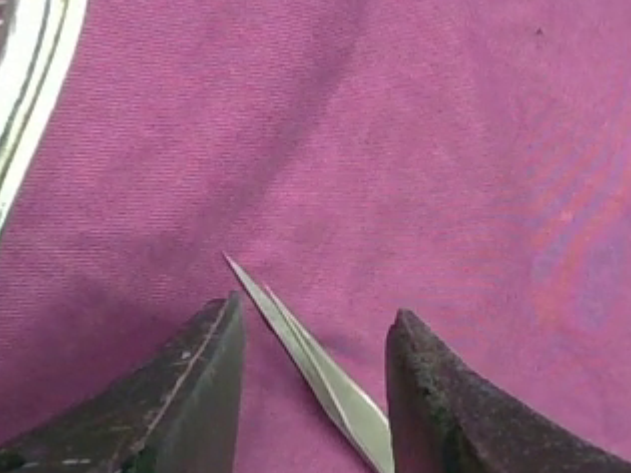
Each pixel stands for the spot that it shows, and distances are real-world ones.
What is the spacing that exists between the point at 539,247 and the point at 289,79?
0.106 meters

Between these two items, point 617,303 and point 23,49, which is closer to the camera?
point 23,49

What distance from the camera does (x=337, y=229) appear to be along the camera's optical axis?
0.613 ft

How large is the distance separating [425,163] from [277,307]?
56 mm

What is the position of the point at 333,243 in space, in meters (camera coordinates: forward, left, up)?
(0.187, -0.004, -0.002)

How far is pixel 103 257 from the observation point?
5.84 inches

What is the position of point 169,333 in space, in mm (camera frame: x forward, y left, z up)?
(161, 30, -20)

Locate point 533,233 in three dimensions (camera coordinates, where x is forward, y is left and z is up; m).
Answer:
(0.235, -0.065, 0.001)

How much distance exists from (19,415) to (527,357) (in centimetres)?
15.4

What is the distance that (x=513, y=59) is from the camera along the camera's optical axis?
21.8 cm

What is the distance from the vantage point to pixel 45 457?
3.01 inches

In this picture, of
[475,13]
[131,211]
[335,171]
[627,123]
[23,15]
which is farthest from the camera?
[627,123]

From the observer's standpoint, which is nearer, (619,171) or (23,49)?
(23,49)

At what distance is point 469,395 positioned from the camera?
0.321 feet

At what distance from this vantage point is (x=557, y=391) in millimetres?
254

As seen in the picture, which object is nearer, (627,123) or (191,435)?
(191,435)

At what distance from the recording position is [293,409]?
185mm

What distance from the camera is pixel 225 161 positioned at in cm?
16.2

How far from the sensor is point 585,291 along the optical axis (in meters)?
0.256

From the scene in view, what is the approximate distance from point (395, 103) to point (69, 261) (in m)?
0.089

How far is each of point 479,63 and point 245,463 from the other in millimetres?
119

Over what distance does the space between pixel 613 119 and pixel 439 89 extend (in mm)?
83

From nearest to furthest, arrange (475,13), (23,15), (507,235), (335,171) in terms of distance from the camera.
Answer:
(23,15)
(335,171)
(475,13)
(507,235)
